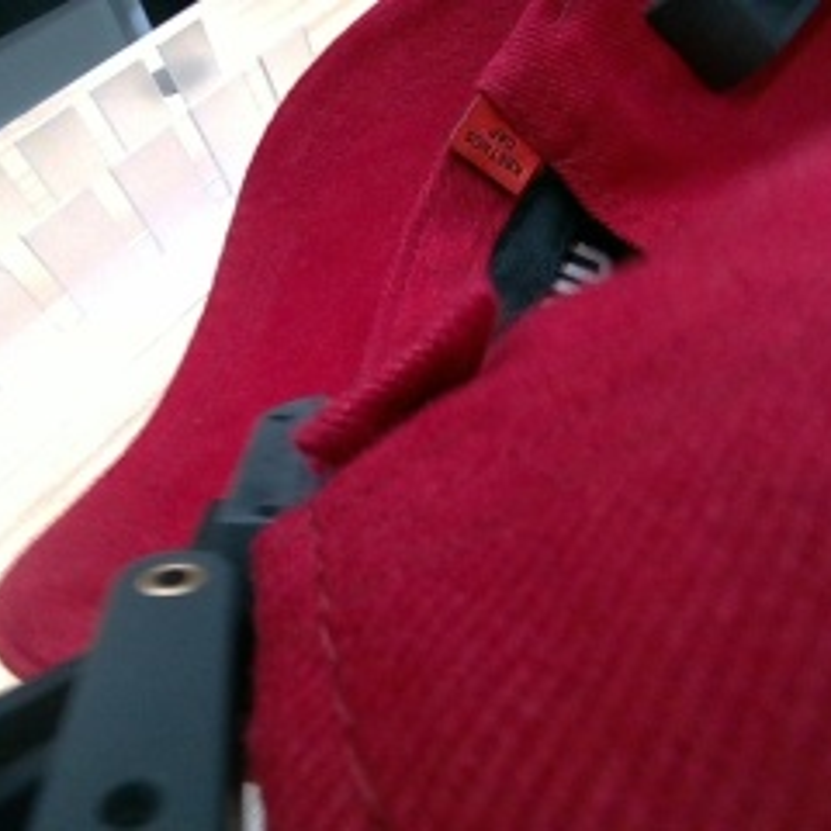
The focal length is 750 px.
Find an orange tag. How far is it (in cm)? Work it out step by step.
Pixel: (500, 143)
Endpoints: (465, 119), (529, 182)
Size in pixels = sqrt((529 - 465)^2 + (182 - 119)^2) = 90 px
Real size: about 1.9 cm
Distance = focal length * real size / size in pixels = 750 * 1.9 / 90 = 15.8 cm
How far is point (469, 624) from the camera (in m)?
0.067
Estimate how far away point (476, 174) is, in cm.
15.3
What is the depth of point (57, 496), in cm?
29.0
